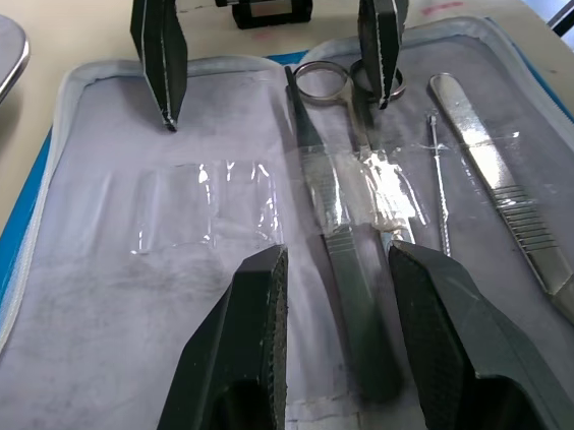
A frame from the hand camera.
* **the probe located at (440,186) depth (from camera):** 12 cm
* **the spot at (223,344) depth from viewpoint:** 6 cm
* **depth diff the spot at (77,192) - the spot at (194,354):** 6 cm
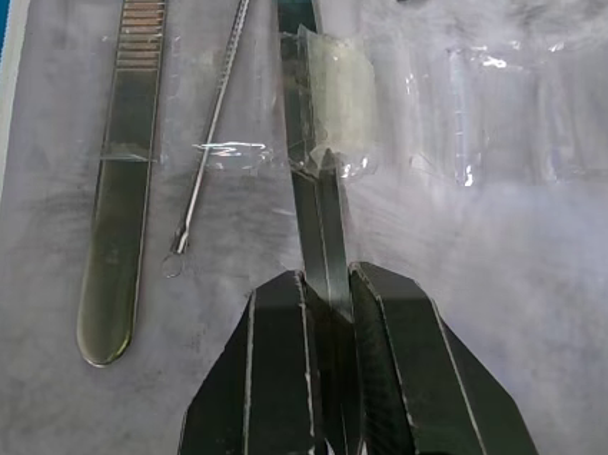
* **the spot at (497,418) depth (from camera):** 6 cm
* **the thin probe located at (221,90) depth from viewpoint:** 12 cm
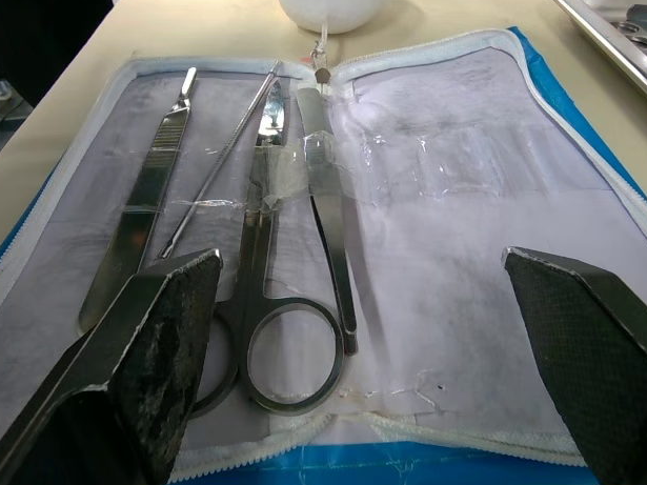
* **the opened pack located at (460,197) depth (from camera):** 12 cm
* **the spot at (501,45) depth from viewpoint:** 18 cm
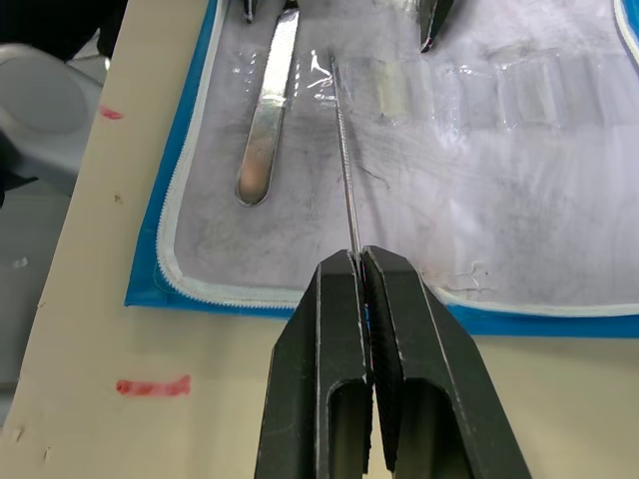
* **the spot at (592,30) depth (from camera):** 16 cm
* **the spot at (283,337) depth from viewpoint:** 7 cm
